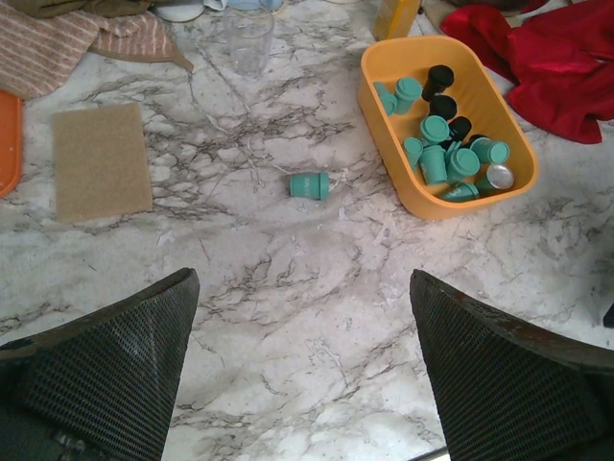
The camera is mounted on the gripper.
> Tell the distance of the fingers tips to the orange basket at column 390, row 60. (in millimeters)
about 446 mm
